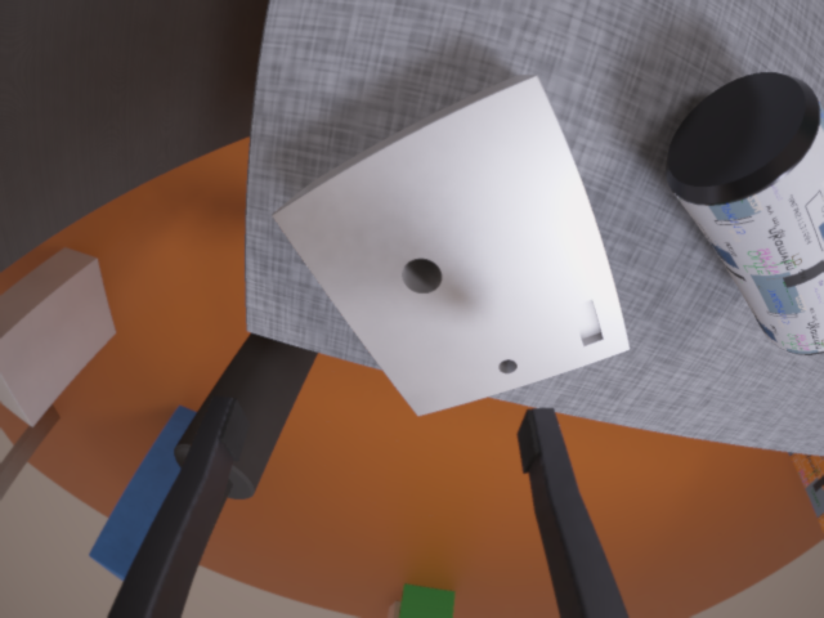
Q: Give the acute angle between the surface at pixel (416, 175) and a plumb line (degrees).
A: 90
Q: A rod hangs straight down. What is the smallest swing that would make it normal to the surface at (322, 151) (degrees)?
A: 0
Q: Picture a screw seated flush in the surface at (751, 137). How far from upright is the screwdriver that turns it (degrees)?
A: 90
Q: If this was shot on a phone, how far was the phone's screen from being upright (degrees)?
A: 55
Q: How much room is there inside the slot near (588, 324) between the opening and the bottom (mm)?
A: 5
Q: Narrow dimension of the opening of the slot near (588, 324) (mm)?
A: 9
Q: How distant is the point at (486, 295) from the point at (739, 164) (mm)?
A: 104
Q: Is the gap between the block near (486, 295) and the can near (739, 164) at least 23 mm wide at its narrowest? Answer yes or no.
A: yes
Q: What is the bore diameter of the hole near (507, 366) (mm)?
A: 8
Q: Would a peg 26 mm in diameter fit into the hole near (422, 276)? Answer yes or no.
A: no
